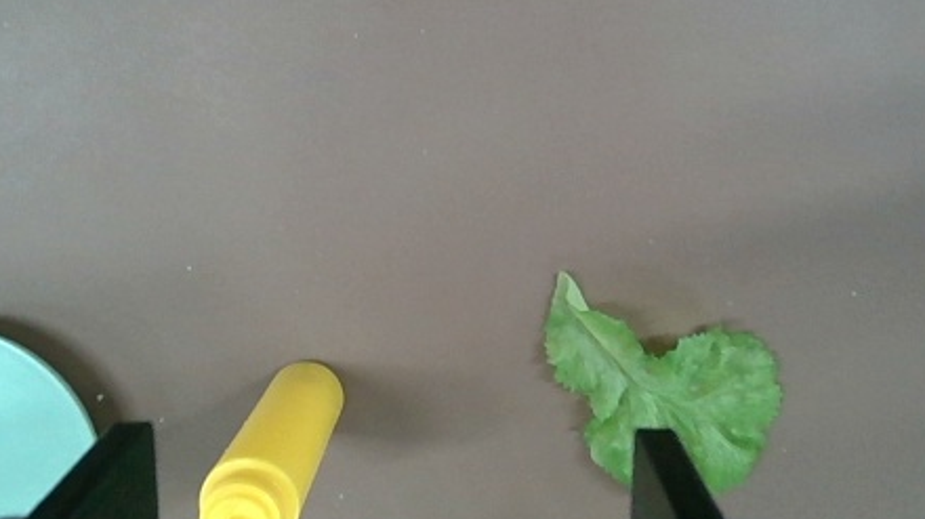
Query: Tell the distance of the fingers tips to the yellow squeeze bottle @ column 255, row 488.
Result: 246 mm.
